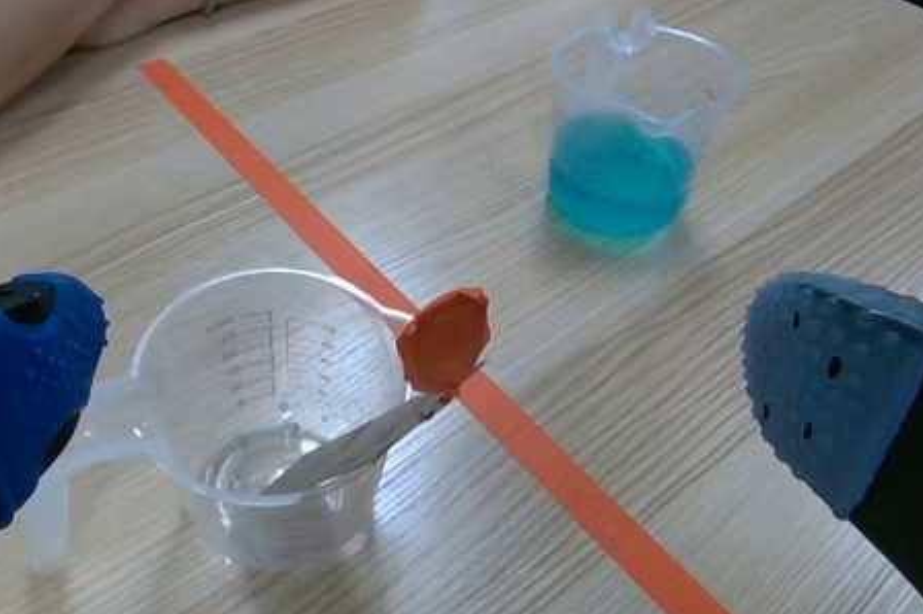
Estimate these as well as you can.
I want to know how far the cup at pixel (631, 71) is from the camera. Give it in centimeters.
Approximately 44.9 centimeters.
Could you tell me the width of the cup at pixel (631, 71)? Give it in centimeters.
I'd estimate 8.5 centimeters.
